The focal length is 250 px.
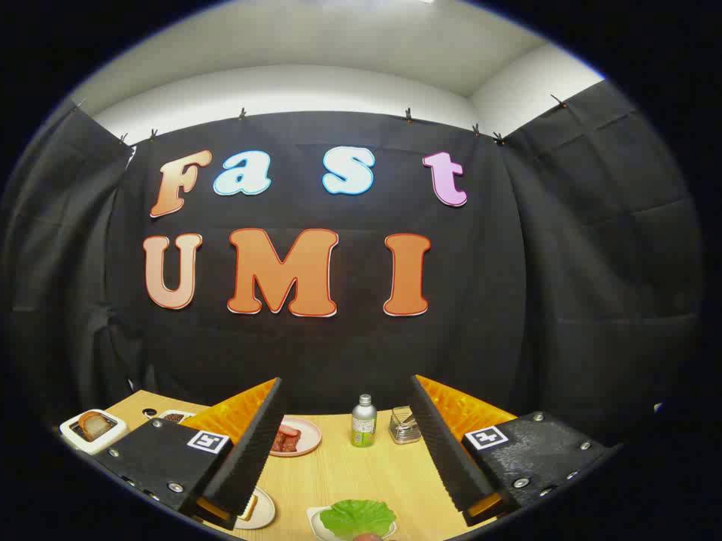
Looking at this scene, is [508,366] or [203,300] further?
[508,366]

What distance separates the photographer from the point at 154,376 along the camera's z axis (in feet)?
2.239

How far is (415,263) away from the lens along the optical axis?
81.7 cm

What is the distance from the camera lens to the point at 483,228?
881 millimetres

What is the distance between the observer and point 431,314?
80.5 centimetres

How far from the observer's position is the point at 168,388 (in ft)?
2.222

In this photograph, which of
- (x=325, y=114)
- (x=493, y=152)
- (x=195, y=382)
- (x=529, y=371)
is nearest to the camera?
(x=195, y=382)

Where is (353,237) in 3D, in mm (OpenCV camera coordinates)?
(-25, -123, 798)

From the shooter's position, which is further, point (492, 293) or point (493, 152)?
point (493, 152)

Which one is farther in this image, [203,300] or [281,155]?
[281,155]

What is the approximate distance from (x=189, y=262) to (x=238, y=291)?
9.18 inches

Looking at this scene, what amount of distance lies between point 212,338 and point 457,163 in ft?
4.047

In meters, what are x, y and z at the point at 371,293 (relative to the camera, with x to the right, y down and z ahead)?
(0.033, 0.084, 0.785)

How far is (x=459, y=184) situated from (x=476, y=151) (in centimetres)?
28.3

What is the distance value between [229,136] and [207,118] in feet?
0.925

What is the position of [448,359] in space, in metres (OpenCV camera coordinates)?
(0.318, 0.361, 0.791)

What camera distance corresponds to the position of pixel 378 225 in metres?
0.816

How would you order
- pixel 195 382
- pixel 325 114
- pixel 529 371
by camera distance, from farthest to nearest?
pixel 325 114
pixel 529 371
pixel 195 382

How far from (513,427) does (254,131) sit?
115.0cm

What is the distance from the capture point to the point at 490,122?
103.4cm

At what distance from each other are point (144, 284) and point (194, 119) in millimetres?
945

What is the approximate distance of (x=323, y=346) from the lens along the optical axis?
74.6 cm

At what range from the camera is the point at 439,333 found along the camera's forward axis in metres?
0.799
